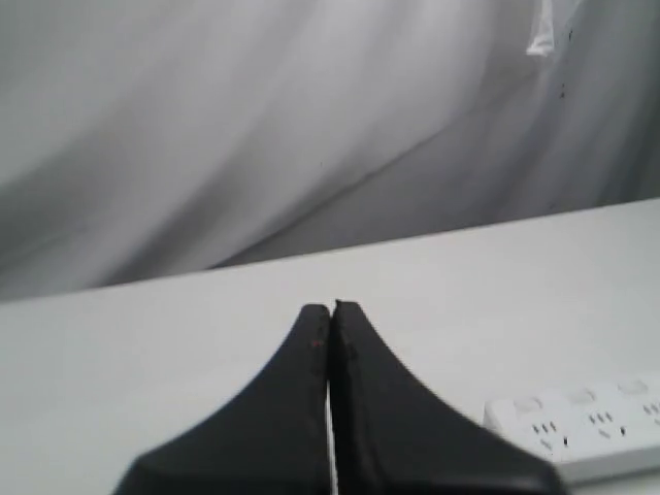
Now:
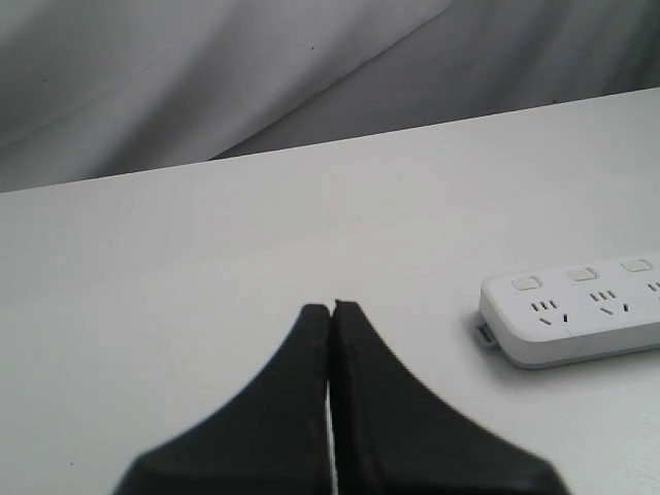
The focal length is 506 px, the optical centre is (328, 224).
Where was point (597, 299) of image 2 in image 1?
[595, 422]
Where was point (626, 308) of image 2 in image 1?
[623, 432]
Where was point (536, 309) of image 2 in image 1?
[537, 431]
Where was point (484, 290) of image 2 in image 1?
[487, 410]
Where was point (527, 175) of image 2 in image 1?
[525, 289]
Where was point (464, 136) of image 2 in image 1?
[464, 248]
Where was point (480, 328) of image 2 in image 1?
hidden
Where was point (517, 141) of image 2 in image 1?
[514, 254]
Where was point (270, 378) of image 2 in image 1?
on the gripper
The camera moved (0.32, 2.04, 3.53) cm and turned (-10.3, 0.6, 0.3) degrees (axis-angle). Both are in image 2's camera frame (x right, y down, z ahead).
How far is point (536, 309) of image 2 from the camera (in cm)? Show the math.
In image 1: (537, 431)
Lens distortion: small
Without the rotation = (537, 431) rotated by (10.3, -0.6, -0.3) degrees = (521, 329)
Shift in y = 329 - 309 = 20 px
Pixels from centre = 329 - 224 = 105 px
Depth = (focal length * move down - pixels from centre * move ahead) / shift = (506 * 2.04 - 105 * 3.53) / 20 = (1032.24 - 370.65) / 20 = 661.59 / 20 = 33.1 cm
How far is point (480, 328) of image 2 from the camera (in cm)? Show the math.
In image 1: hidden, so can't triangulate
Estimated depth ≈ 36.6 cm
